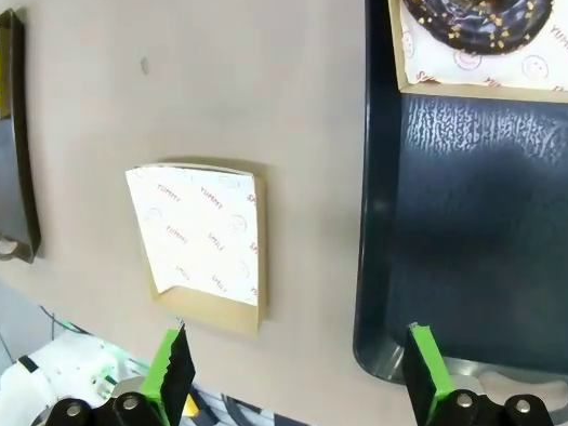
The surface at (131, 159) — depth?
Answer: around 15.1 inches
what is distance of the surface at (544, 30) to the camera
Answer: around 7.3 inches
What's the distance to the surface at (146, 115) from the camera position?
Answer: around 14.2 inches
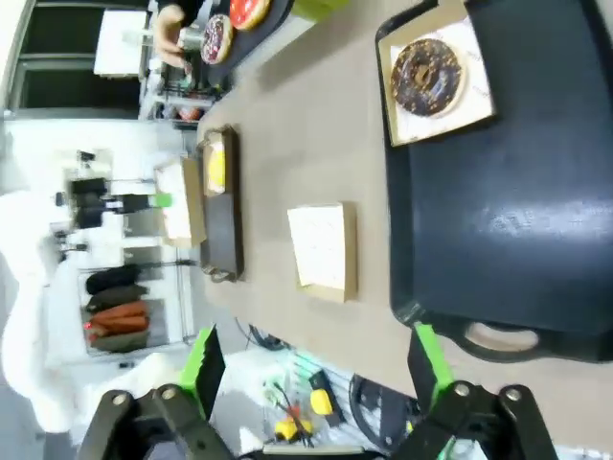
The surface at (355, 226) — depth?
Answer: around 19.8 inches
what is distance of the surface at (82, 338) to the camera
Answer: around 126.4 inches
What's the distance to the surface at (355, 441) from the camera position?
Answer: around 28.8 inches
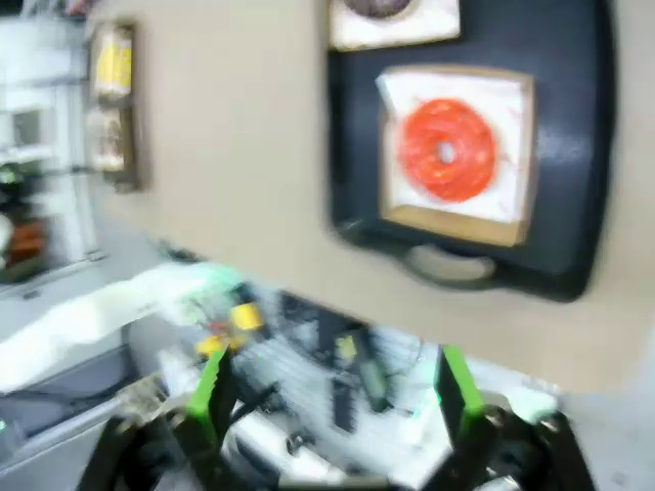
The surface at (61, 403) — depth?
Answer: around 131.6 inches
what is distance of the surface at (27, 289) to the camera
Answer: around 115.9 inches
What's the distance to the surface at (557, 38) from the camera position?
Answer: around 9.4 inches
